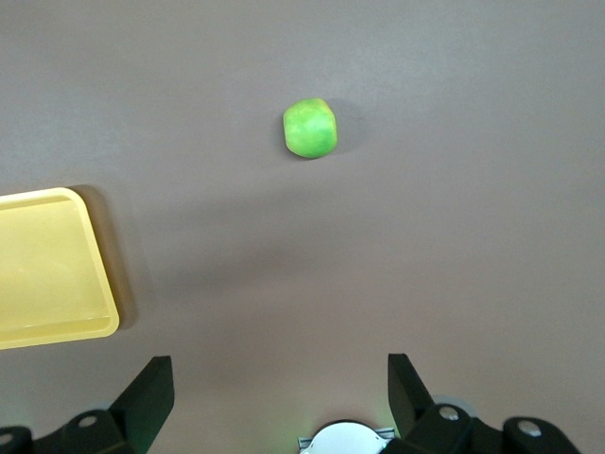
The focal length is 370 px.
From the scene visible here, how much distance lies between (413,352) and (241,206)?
39.7cm

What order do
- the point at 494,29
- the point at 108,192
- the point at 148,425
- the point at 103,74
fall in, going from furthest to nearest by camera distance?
the point at 108,192, the point at 103,74, the point at 494,29, the point at 148,425

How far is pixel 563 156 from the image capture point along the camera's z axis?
0.55 meters

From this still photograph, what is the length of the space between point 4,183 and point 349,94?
581mm

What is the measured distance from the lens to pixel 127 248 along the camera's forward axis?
0.62 metres

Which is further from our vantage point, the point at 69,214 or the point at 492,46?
the point at 69,214

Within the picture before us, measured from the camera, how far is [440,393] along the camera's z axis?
2.205 ft

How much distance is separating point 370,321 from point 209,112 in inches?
17.17

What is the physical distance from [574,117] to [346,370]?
54.9 centimetres

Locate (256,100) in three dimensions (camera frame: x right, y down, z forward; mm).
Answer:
(-73, -193, 552)

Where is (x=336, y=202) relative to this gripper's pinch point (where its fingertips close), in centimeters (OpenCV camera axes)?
(6.1, -10.1, 42.4)

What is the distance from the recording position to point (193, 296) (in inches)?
25.27

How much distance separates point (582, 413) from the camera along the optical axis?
0.67 metres

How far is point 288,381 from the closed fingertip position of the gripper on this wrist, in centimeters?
56.3

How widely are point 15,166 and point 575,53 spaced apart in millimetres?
874

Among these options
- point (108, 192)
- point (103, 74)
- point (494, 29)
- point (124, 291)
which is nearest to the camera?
point (494, 29)

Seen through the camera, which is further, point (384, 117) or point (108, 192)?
point (108, 192)

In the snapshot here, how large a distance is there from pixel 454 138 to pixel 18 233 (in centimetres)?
73.1

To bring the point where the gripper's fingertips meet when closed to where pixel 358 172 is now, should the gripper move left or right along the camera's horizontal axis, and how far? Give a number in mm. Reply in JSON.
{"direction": "right", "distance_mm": 95}

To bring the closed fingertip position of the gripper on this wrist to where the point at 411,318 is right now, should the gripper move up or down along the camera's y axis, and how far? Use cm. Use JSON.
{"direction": "down", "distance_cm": 9.6}

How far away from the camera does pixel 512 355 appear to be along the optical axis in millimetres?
645

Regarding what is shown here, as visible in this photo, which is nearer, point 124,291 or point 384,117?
point 384,117

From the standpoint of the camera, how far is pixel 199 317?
0.65 metres

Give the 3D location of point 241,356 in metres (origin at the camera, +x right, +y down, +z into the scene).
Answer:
(-0.116, 0.234, 0.670)

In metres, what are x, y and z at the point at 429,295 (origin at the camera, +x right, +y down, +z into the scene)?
(0.213, 0.114, 0.622)

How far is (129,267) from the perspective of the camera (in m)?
0.63

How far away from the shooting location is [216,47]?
0.54m
